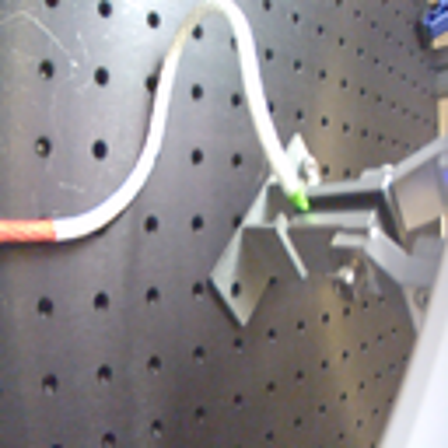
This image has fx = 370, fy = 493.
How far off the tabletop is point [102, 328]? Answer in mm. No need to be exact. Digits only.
0
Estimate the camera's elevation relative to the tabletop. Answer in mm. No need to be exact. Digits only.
154
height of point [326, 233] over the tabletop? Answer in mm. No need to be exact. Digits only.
76
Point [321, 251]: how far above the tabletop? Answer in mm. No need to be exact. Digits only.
71
